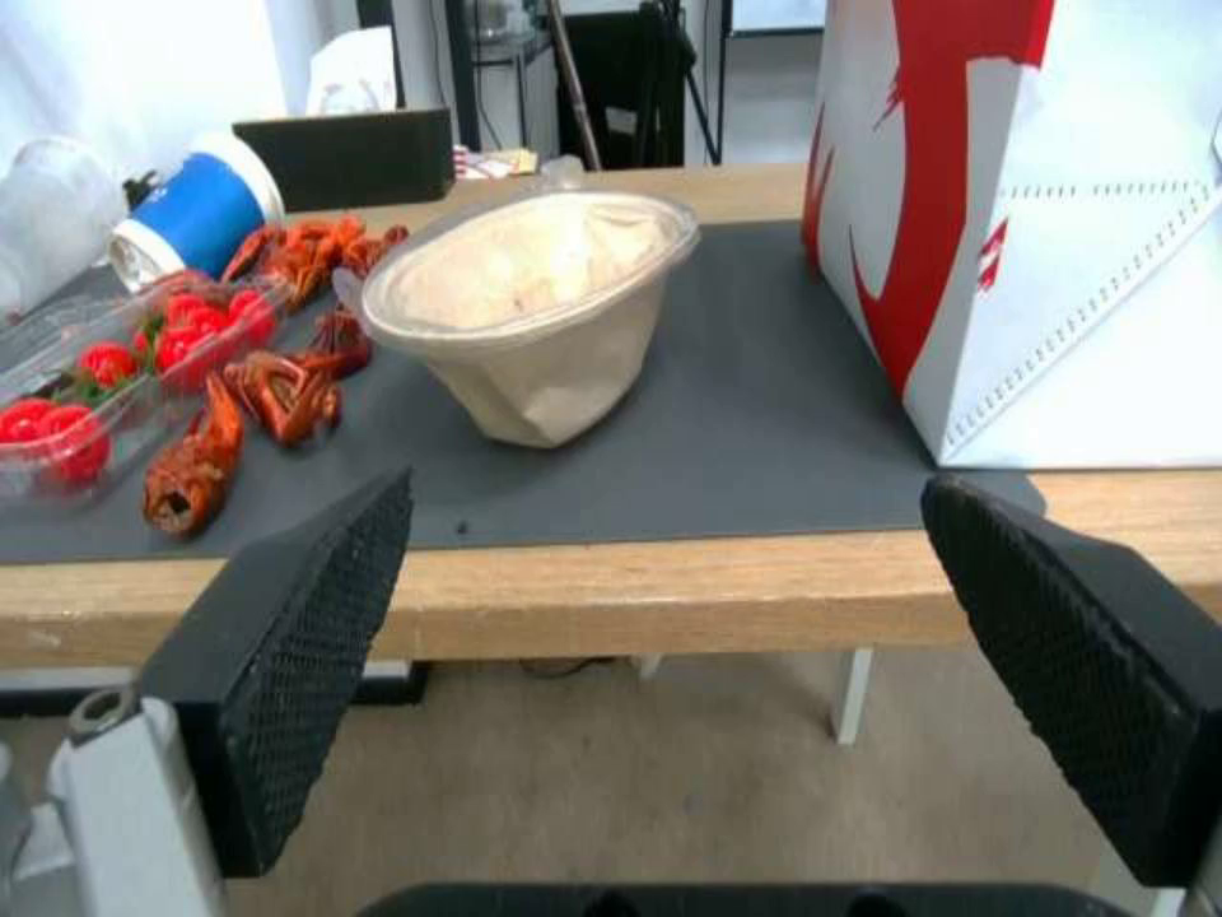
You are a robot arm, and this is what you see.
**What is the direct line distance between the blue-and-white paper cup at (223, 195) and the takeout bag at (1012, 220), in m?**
About 0.58 meters

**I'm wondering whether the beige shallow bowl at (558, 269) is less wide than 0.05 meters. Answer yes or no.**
No

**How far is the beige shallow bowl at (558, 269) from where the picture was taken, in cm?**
About 39 centimeters

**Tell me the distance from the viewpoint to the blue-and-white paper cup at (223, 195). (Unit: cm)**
About 53 centimeters

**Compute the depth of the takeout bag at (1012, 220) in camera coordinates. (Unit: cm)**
About 24 centimeters

